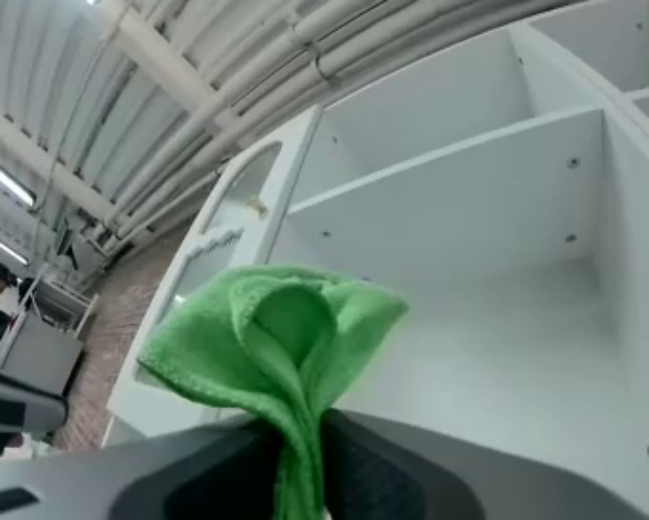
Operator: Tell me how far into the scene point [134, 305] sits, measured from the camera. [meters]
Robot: ~1.688 m.
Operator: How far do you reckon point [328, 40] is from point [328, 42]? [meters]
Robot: ~0.008 m.
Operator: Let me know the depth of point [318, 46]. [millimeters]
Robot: ~1063 mm.
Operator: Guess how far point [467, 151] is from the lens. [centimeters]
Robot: ~27.5 cm.
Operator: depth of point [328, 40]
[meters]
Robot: ~1.043 m.
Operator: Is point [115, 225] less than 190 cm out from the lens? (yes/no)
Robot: No.
